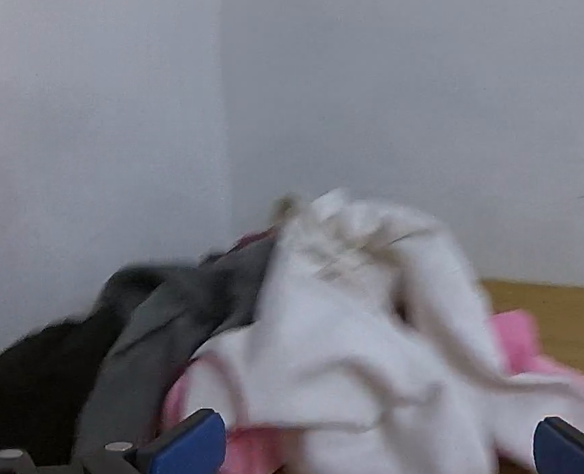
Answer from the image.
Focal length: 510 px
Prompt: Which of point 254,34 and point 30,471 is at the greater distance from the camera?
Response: Point 254,34

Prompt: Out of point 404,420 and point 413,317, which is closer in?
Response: Point 404,420

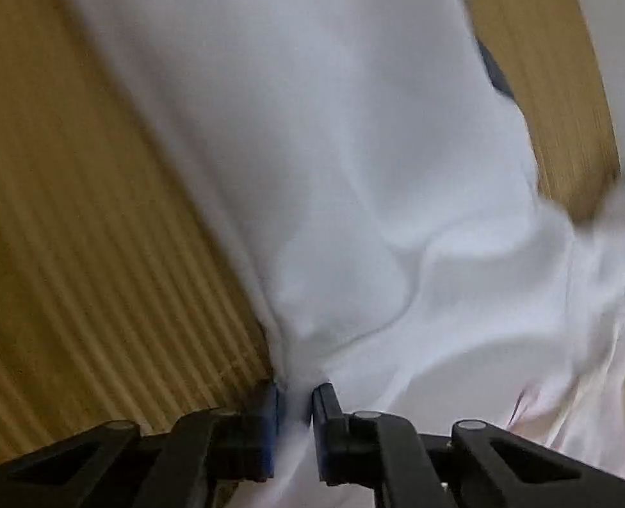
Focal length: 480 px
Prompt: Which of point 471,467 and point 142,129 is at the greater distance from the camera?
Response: Point 142,129

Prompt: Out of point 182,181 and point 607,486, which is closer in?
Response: Point 607,486

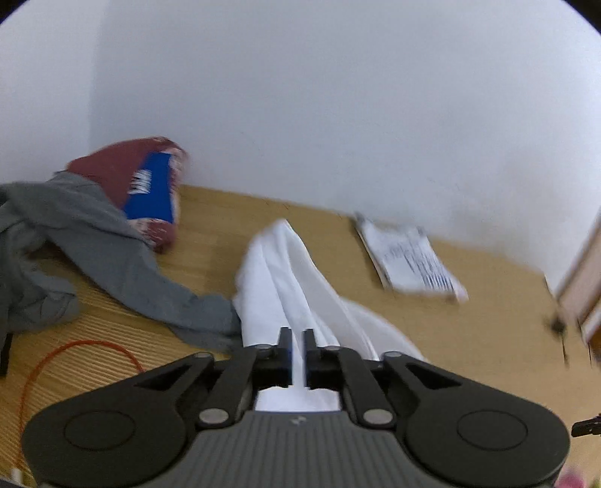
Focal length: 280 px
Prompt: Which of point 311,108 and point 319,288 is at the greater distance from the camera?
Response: Point 311,108

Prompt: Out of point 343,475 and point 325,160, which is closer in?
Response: Point 343,475

